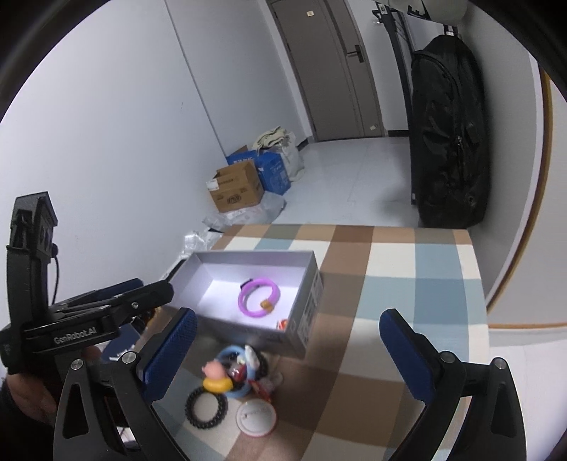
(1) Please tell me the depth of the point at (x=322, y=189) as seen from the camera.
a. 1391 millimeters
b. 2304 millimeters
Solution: a.
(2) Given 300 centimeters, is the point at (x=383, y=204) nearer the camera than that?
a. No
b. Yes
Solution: b.
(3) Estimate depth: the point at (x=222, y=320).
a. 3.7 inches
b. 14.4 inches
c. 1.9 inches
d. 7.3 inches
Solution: d.
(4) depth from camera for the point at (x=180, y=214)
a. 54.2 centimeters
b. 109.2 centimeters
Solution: b.
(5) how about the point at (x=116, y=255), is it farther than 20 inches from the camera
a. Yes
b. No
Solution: a.
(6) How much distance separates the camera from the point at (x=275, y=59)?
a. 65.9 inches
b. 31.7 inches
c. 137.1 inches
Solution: a.
